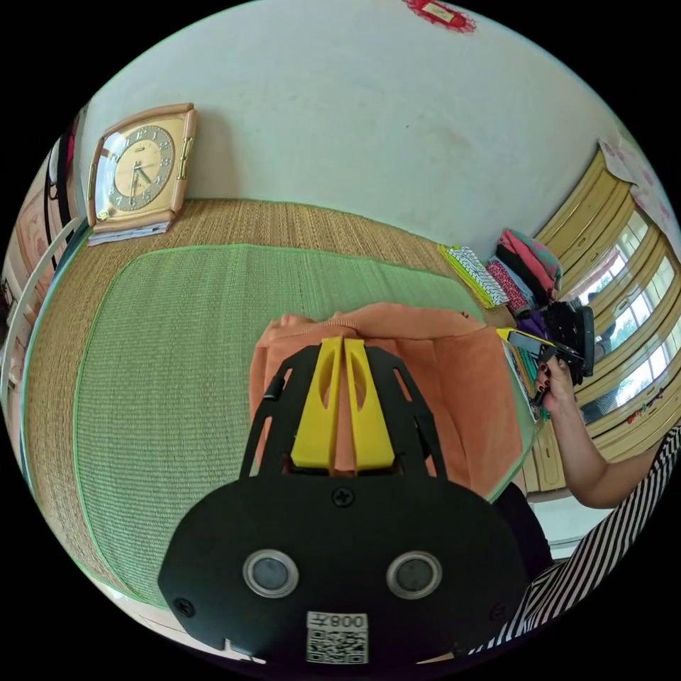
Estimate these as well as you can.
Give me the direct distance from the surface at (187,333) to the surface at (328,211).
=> 672 mm
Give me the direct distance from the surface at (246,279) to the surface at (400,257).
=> 558 mm
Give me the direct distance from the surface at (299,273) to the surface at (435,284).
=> 525 mm
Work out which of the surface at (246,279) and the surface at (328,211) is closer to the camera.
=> the surface at (246,279)
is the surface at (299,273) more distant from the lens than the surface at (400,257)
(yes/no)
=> no
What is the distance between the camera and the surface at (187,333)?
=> 299 mm
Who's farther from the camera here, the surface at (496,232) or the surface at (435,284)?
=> the surface at (496,232)
